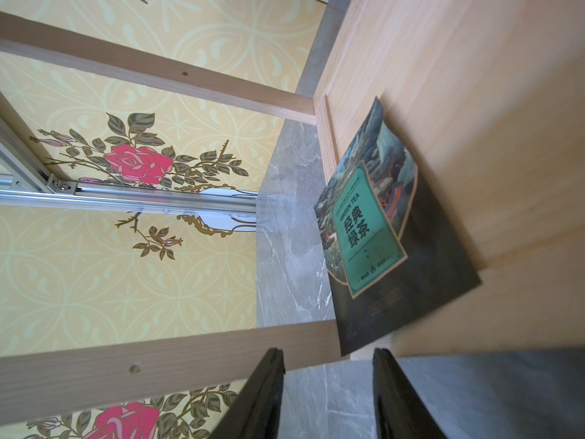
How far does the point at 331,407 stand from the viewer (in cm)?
19.3

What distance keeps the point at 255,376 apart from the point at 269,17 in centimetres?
34.1

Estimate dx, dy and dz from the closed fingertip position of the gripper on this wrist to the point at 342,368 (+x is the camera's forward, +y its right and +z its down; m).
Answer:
(0.087, 0.025, 0.053)

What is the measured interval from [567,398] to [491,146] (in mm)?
71

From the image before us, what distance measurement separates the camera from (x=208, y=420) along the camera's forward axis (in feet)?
1.651

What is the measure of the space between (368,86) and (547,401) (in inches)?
5.60

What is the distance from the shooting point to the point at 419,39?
9.8 centimetres

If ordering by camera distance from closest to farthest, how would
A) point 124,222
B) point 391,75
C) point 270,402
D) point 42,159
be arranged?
point 270,402
point 391,75
point 42,159
point 124,222

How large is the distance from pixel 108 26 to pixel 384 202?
1.233 ft

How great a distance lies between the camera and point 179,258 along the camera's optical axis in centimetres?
60.3

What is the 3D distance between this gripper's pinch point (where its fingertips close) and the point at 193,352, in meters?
0.053

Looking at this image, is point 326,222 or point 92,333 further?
point 92,333

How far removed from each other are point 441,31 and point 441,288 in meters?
0.089

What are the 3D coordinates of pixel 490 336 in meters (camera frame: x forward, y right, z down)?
(0.061, 0.054, 0.030)

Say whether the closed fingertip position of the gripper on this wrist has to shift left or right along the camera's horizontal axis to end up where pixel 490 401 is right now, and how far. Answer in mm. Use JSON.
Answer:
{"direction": "right", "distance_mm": 59}

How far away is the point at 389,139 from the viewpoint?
0.344ft

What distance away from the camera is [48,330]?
500 millimetres

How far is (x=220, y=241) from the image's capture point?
64.3 centimetres

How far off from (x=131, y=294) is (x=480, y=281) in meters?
0.631

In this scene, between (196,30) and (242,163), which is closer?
(196,30)

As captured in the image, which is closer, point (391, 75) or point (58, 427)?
point (391, 75)

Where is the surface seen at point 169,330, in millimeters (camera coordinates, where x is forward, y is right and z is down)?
(545, -248, 214)

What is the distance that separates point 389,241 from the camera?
97mm

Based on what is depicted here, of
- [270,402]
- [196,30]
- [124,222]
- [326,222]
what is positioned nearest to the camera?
[270,402]

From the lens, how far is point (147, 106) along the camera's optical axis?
40.7cm

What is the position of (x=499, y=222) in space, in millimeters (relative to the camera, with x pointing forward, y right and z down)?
(64, 60, 1)

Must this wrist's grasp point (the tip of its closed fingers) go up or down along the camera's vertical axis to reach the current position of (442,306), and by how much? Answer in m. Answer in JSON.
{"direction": "up", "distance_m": 0.025}
